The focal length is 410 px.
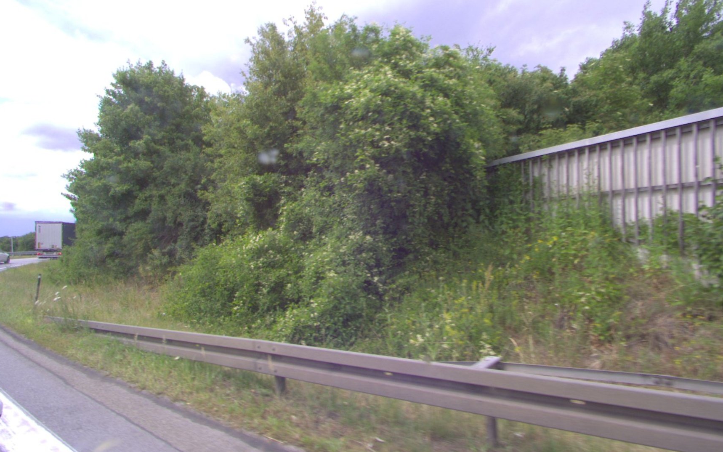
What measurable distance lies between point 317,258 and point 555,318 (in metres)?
4.54

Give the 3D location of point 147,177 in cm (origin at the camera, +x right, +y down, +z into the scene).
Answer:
(-824, -178, 1615)

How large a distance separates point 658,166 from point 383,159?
415cm

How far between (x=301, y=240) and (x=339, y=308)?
3.50 metres

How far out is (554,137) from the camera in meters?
8.19

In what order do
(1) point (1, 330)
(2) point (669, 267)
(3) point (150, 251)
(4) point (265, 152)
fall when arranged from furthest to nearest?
(3) point (150, 251) > (4) point (265, 152) > (1) point (1, 330) > (2) point (669, 267)

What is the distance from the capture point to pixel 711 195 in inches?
216

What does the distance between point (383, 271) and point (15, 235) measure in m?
81.0

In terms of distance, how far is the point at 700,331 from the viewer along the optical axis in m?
4.76

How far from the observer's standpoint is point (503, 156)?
10061 mm

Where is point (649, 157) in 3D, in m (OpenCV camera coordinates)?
(4.29, -0.98, 6.10)

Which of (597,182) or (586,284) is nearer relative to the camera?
(586,284)

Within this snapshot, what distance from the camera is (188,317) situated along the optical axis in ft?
30.5

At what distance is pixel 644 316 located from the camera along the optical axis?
5260 mm

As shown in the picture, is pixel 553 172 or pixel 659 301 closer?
pixel 659 301

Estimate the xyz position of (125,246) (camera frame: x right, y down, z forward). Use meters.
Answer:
(-9.49, 0.80, 16.77)

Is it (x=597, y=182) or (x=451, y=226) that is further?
(x=451, y=226)

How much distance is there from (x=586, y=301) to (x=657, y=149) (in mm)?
2559

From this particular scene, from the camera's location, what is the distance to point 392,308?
291 inches

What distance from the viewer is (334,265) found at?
25.8 ft

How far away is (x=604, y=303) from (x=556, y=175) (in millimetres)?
2794

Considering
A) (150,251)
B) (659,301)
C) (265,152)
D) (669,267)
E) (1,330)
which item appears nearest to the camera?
(659,301)

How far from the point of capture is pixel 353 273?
24.0 ft
